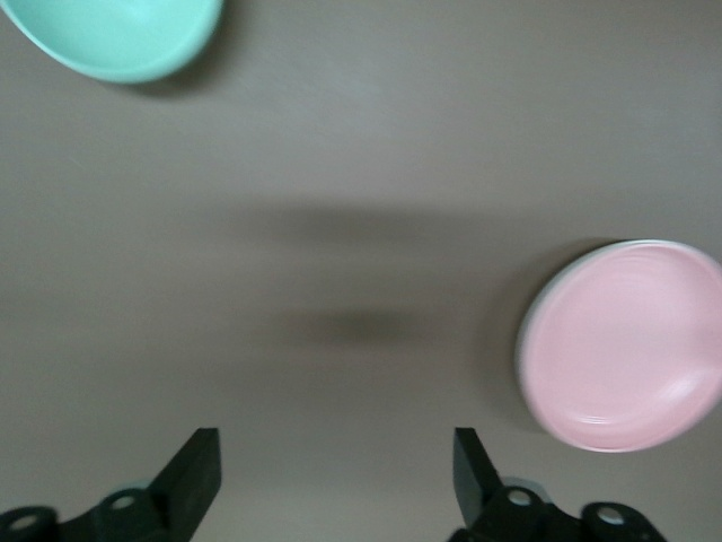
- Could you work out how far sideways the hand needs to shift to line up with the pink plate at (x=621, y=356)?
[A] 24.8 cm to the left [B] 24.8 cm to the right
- [B]
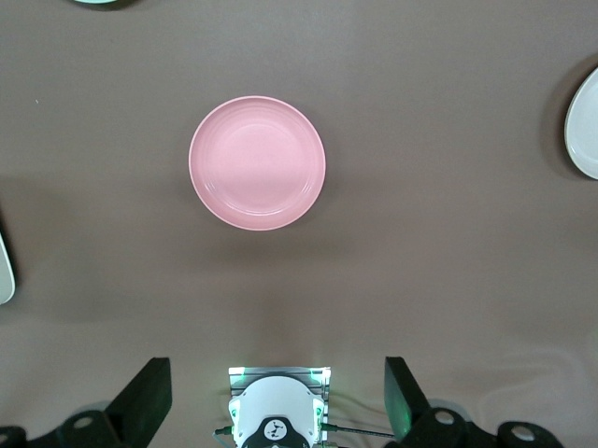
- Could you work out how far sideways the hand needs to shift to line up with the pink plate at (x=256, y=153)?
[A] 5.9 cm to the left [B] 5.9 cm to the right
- [A]
